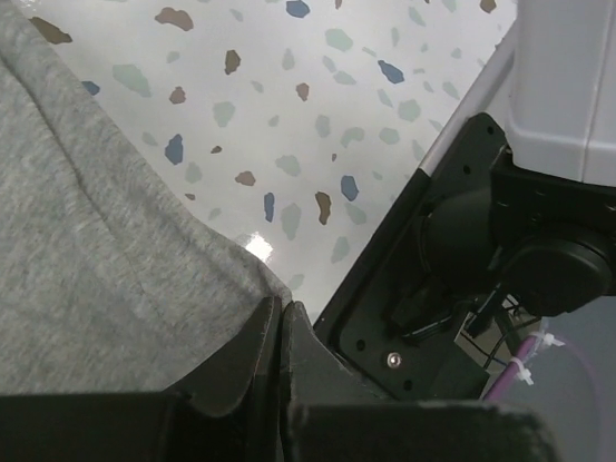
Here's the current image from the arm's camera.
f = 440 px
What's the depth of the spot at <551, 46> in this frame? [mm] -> The spot at <551, 46> sits about 125 mm away.
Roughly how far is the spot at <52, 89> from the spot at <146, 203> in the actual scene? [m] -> Around 0.066 m, point to point.
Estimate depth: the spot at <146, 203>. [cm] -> 19.0 cm.
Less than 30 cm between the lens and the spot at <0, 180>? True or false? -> true
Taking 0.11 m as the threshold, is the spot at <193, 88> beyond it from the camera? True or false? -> true
